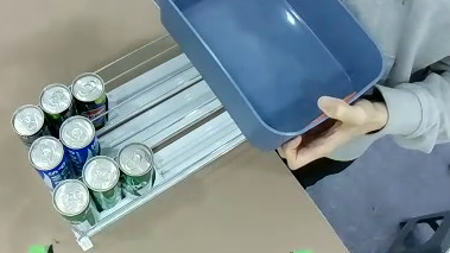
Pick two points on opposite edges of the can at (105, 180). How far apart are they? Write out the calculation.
Real size ≈ 4.6 cm
Edges: (89, 188), (119, 174)
Size in the image = √((119 - 89)² + (188 - 174)²) = 33 px
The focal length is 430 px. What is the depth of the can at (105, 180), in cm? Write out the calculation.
Distance = focal length · real size / size in the image = 430 · 4.6 / 33 = 59.9 cm
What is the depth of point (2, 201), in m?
0.705
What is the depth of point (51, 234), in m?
0.687
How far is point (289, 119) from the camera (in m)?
0.542
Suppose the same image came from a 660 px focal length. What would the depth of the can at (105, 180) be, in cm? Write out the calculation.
Distance = focal length · real size / size in the image = 660 · 4.6 / 33 = 92.0 cm
